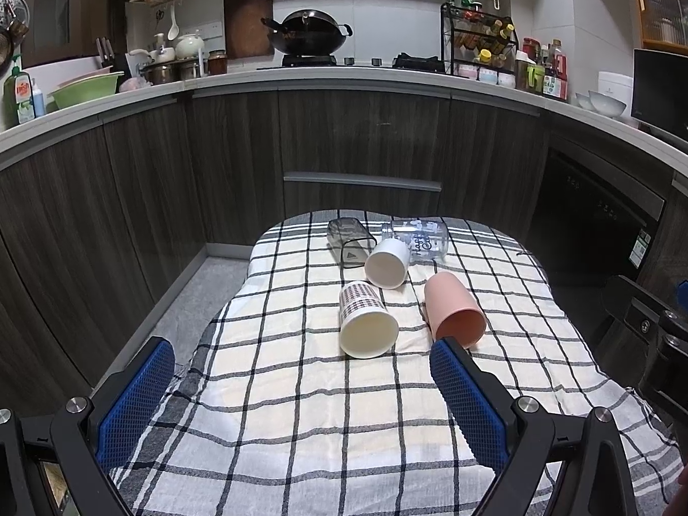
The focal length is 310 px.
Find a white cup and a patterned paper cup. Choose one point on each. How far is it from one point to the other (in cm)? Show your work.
White cup: pixel (387, 262), depth ~ 47.2 cm
Patterned paper cup: pixel (365, 318), depth ~ 35.0 cm
Difference in the image plane ~ 8.4 cm
Depth difference = 47.2 - 35.0 = 12.2 cm
Straight-line distance = sqrt(difference in the image plane**2 + depth difference**2) = sqrt(8.4**2 + 12.2**2) = 14.8 cm
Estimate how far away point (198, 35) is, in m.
1.295
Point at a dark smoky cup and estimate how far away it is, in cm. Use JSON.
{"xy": [349, 241], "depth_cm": 53.3}
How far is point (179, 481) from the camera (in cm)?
21.9
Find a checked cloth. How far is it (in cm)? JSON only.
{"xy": [305, 439], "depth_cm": 28.0}
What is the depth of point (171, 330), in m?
1.060
